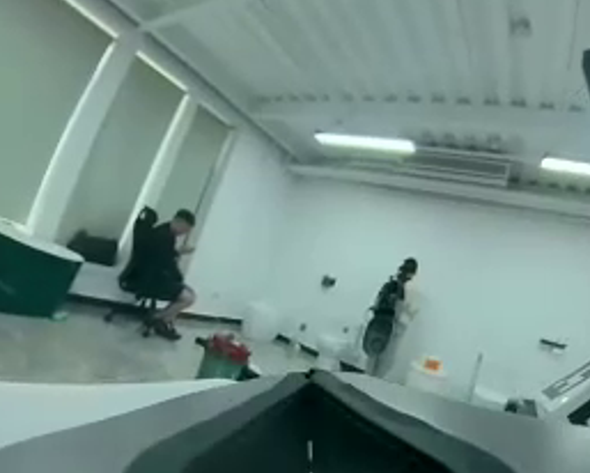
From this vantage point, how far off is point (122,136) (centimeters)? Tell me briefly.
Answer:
Point (122,136) appears at a camera distance of 356.7 cm.
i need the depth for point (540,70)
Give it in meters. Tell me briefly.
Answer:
Point (540,70) appears at a camera distance of 2.356 m.
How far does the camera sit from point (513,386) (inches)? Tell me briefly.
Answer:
From the viewpoint of this photo, point (513,386) is 138.7 in away.
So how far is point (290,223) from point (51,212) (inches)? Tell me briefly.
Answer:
A string stretched from point (290,223) to point (51,212) would measure 136.5 in.
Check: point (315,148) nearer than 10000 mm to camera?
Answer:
yes
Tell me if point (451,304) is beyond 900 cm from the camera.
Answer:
no
